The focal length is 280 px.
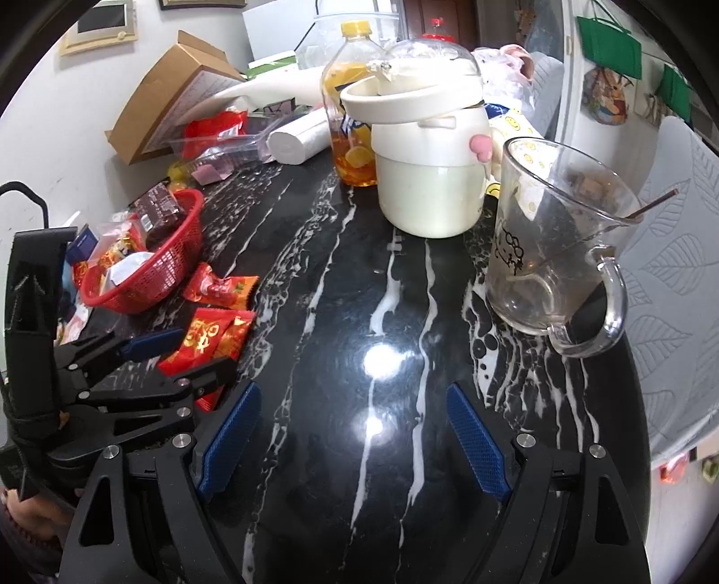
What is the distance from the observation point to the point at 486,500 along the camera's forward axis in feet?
0.342

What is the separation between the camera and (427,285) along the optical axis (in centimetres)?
20.3

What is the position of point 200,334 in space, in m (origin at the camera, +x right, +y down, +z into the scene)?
(-0.112, 0.029, 0.170)

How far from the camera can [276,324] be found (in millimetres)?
196

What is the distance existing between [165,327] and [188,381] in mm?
124

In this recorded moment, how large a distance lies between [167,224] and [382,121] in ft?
0.768

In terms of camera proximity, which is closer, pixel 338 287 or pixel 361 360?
pixel 361 360

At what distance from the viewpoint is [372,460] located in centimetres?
12.9

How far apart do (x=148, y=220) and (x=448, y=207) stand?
0.980 feet

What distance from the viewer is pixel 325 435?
141 mm

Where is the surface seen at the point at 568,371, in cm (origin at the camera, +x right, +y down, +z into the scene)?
(14.1, 5.1, 14.2)

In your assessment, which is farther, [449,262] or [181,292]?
[181,292]

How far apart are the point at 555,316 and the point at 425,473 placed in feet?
0.387

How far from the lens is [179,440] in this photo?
0.067 meters

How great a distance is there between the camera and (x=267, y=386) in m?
0.165

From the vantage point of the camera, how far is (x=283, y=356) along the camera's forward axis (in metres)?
0.178

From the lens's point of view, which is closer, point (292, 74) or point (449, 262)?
point (449, 262)
